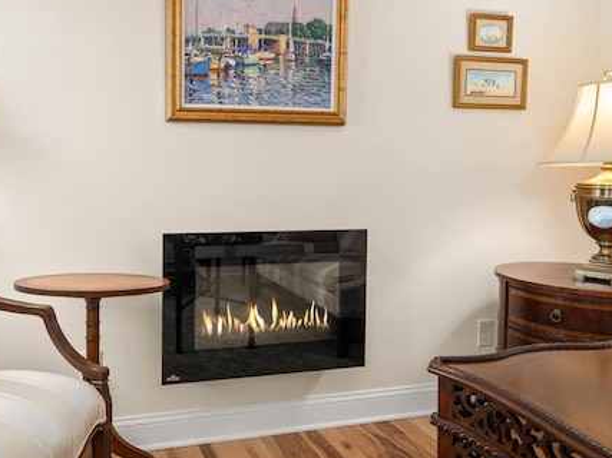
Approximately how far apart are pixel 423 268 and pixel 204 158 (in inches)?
44.3

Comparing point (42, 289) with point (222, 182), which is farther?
point (222, 182)

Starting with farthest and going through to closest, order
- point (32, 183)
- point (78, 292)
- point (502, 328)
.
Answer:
1. point (502, 328)
2. point (32, 183)
3. point (78, 292)

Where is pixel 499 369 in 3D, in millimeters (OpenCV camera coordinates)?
(459, 336, 1525)

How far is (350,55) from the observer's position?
2.62m

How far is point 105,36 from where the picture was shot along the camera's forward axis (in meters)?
2.25

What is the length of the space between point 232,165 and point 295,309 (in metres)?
0.65

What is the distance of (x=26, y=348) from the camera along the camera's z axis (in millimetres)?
2241

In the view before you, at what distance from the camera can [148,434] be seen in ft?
7.98

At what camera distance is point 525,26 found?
2934 millimetres

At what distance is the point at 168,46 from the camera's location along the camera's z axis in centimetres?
232

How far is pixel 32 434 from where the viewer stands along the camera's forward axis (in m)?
1.37

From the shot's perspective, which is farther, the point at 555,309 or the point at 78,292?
the point at 555,309

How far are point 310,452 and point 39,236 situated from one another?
52.8 inches

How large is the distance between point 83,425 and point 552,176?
242cm

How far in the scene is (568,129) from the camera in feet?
8.87

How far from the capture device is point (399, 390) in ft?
9.36

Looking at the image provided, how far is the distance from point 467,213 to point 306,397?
111 cm

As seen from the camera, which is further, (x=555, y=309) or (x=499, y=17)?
(x=499, y=17)

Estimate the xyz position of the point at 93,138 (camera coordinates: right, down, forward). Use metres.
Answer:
(-0.81, -0.35, 2.27)

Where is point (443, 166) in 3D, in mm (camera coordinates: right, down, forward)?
(619, -284, 2827)

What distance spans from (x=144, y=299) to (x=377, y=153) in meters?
1.17

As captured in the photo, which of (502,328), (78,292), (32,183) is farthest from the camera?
(502,328)
